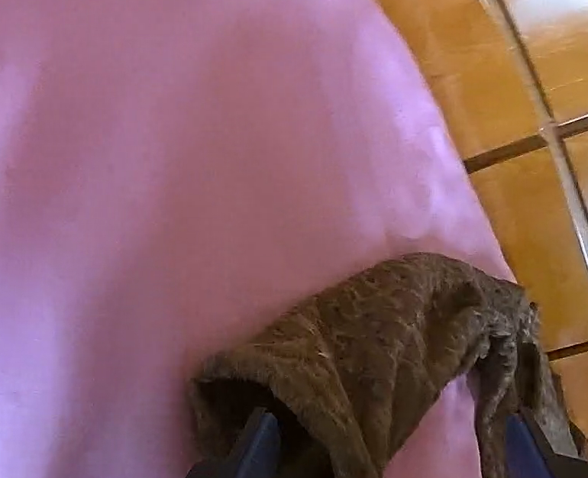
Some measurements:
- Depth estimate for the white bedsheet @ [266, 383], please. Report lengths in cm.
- not in view
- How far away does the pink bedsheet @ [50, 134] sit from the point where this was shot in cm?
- approximately 13.1 cm
